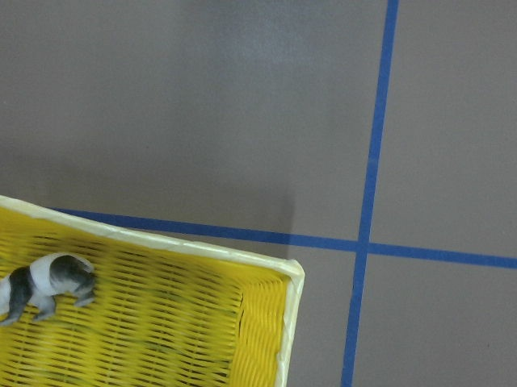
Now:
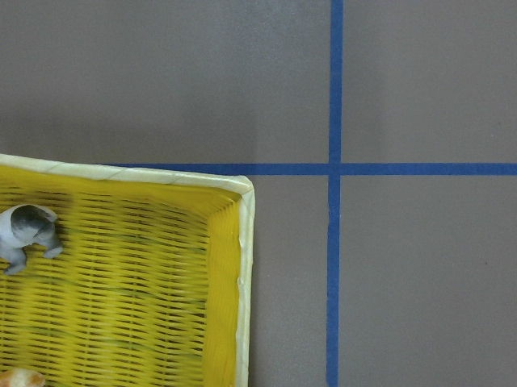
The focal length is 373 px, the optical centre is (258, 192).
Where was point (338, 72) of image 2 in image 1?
[375, 158]
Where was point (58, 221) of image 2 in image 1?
[92, 271]
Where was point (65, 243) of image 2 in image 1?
[94, 292]
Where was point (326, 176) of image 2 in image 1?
[354, 253]
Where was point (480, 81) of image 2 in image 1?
[498, 182]
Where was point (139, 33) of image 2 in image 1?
[193, 97]
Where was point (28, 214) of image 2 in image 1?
[70, 266]
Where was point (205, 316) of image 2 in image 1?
[228, 376]
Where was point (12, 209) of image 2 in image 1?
[51, 257]
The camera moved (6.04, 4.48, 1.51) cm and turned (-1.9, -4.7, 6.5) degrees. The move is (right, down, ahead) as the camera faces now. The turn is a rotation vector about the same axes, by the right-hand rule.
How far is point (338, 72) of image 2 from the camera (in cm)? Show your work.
In image 1: (375, 158)
Lens distortion: small
Corrected for the turn = (375, 158) rotated by (1.9, 4.7, -6.5) degrees = (405, 129)
Parallax in x = 405 - 338 = 67 px
Pixels from centre = 405 - 258 = 147 px
Depth = (focal length · move right - pixels from centre · move ahead) / parallax = (373 · 6.04 - 147 · 1.51) / 67 = (2252.92 - 221.97) / 67 = 2030.95 / 67 = 30.3 cm
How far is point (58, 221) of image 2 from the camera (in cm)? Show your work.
In image 1: (92, 271)
Lens distortion: small
Corrected for the turn = (92, 271) rotated by (1.9, 4.7, -6.5) degrees = (137, 272)
Parallax in x = 137 - 58 = 79 px
Pixels from centre = 137 - 258 = -121 px
Depth = (focal length · move right - pixels from centre · move ahead) / parallax = (373 · 6.04 - (-121) · 1.51) / 79 = (2252.92 - (-182.71)) / 79 = 2435.63 / 79 = 30.8 cm
